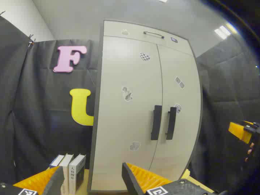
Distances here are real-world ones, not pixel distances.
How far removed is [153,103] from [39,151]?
1.037 metres

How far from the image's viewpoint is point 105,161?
1.308 feet

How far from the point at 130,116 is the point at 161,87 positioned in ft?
0.692

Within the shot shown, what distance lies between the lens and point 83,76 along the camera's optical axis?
3.342ft

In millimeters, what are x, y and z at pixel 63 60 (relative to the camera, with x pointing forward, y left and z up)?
(993, 643, 457)

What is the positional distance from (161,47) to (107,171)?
2.456 ft

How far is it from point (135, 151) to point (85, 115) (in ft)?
2.078

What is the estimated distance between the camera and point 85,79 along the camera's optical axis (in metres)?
1.016

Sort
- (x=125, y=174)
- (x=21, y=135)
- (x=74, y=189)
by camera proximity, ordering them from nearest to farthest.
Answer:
(x=125, y=174)
(x=74, y=189)
(x=21, y=135)

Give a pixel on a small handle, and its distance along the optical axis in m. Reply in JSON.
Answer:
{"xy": [153, 34], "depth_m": 0.603}

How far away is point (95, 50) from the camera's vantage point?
1149mm

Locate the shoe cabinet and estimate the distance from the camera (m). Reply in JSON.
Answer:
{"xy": [146, 100], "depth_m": 0.492}

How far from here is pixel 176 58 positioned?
2.017 ft

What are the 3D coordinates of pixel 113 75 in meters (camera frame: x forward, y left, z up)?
(0.467, 0.064, 0.105)

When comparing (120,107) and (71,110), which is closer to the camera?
(120,107)

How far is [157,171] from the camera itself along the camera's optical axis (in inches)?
18.65

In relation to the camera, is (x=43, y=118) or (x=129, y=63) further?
(x=43, y=118)

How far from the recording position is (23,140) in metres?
0.615

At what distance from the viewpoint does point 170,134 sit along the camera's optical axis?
0.461m
